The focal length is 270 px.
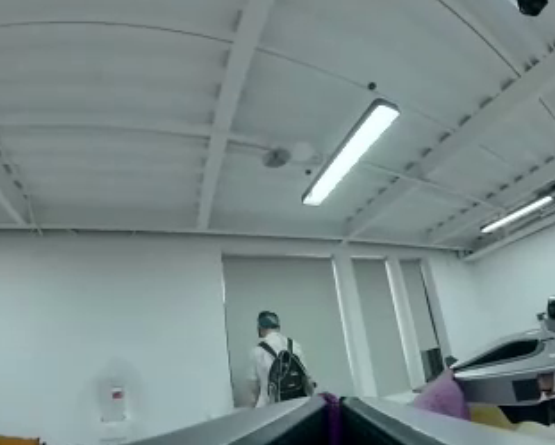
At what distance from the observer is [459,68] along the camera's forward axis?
157.1cm

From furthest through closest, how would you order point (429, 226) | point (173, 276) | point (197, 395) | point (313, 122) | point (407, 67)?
point (429, 226) → point (173, 276) → point (197, 395) → point (313, 122) → point (407, 67)

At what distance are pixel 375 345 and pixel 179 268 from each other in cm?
285.0

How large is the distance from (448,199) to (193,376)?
12.839ft

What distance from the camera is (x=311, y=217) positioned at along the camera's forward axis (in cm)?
353.0

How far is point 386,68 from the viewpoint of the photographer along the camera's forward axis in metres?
1.643

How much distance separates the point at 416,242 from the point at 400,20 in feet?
12.071

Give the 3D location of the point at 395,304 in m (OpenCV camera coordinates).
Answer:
(1.876, 1.313, 3.905)

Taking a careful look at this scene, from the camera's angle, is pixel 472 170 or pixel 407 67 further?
pixel 472 170

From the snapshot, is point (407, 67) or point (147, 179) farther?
point (147, 179)

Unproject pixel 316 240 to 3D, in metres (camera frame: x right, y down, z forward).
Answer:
(0.563, 0.255, 3.894)

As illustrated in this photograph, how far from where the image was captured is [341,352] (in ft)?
10.752

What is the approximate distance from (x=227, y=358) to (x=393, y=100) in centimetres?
294.2

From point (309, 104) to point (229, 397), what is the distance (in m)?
2.875

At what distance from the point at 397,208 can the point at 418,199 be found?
326 millimetres

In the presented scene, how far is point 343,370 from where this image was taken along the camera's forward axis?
315.9 centimetres

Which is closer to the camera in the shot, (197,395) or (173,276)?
(197,395)

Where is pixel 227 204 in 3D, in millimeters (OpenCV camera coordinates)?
(-558, -202, 3085)

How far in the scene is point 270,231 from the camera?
3.381 m

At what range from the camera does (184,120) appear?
198.1 cm

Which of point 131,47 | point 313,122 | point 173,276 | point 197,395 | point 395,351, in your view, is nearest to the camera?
point 131,47

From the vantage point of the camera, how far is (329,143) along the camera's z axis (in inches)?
91.48

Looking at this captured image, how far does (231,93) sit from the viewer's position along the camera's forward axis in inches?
62.61
